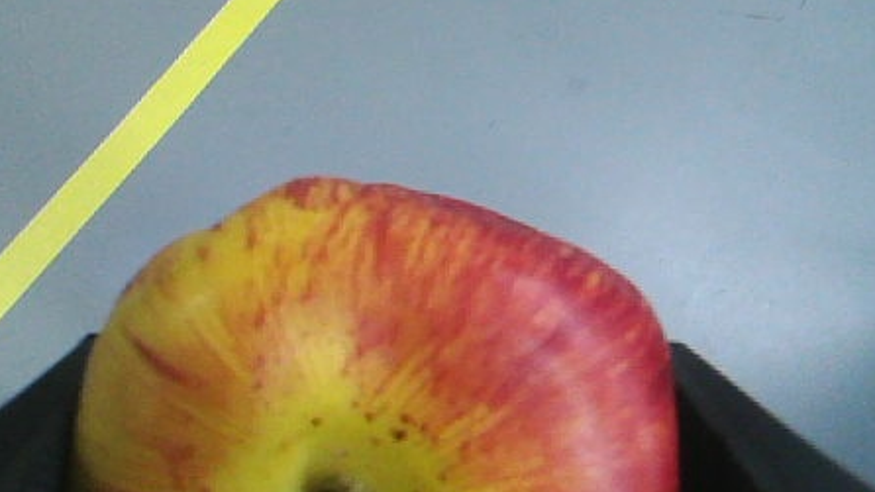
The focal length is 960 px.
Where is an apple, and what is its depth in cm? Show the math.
Pixel: (377, 422)
Edge pixels: (77, 423), (673, 423)
Apparent size = 673 - 77 = 596 px
Real size ≈ 6.1 cm
Depth = focal length * real size / apparent size = 960 * 6.1 / 596 = 9.8 cm
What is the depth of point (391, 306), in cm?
9.5
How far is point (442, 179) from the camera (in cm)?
119.0
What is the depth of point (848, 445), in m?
1.069
